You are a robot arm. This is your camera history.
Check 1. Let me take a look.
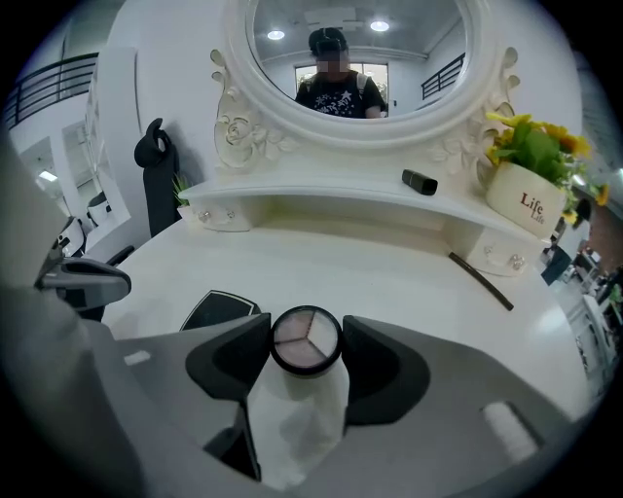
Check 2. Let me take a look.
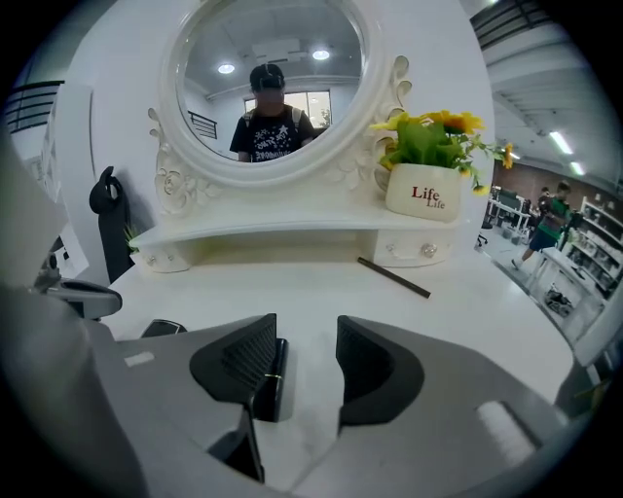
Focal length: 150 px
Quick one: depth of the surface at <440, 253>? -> 21.3 cm from the camera.
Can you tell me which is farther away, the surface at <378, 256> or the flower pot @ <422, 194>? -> It's the surface at <378, 256>.
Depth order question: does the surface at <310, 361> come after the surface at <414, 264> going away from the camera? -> no
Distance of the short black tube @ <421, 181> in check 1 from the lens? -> It's about 14.8 cm away.
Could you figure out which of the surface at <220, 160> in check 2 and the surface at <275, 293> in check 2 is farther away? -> The surface at <220, 160> in check 2 is more distant.
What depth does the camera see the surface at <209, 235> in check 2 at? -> Roughly 21.8 cm.
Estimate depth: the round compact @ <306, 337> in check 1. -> Close to 8.8 cm.
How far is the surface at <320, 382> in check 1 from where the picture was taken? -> 8.8 cm or so.
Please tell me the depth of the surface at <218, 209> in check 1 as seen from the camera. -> Approximately 24.6 cm.
